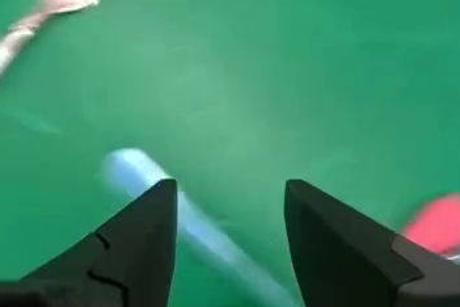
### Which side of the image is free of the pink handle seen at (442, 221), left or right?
left

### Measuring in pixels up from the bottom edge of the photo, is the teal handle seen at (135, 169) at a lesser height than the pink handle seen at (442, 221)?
no

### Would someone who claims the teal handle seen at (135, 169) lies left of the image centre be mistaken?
no

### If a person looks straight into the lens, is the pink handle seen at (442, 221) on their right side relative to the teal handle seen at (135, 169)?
no

